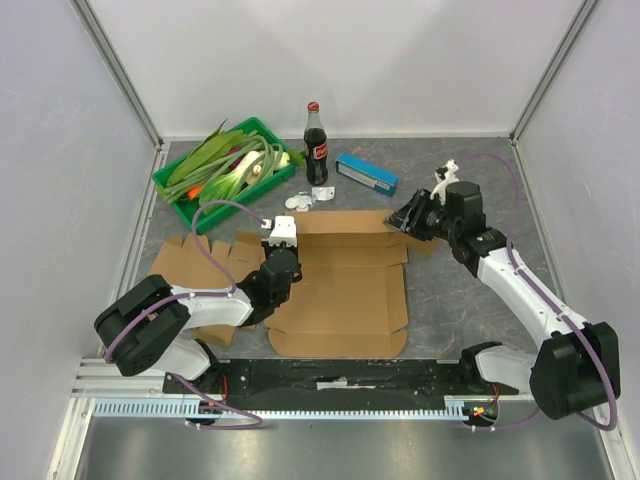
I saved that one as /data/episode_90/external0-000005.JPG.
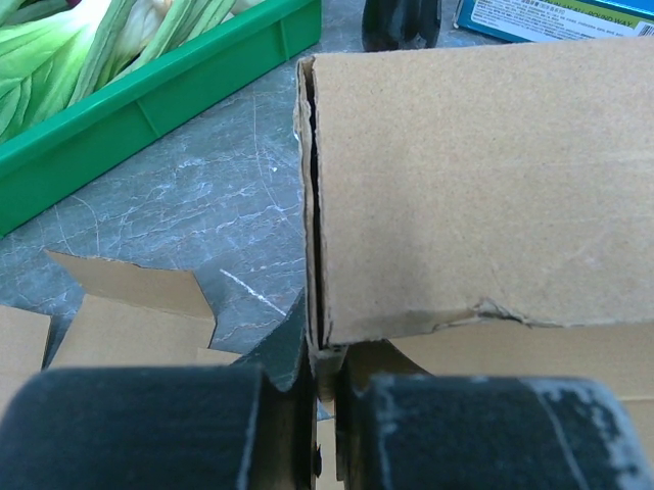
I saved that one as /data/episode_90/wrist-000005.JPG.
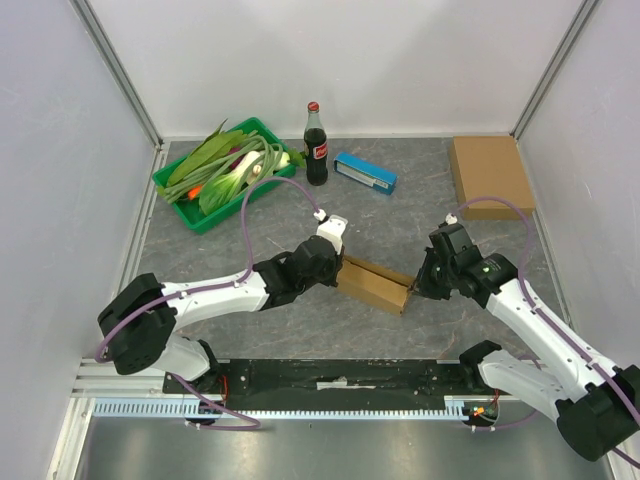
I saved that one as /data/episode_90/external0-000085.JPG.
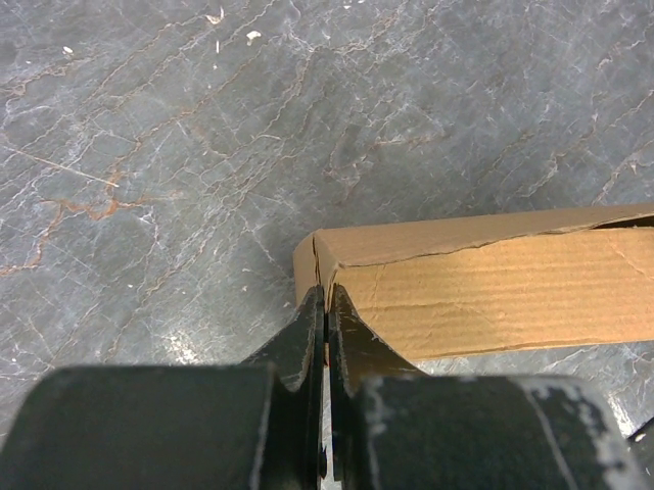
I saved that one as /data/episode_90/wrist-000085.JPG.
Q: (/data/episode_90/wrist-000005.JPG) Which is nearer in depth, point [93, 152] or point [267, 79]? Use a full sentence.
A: Measured from the camera, the closer of point [93, 152] and point [267, 79] is point [93, 152].
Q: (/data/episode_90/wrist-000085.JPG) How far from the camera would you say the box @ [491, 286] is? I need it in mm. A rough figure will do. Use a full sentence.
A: From where the picture was taken, the box @ [491, 286] is about 185mm away.
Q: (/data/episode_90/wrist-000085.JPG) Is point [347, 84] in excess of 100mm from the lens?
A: yep
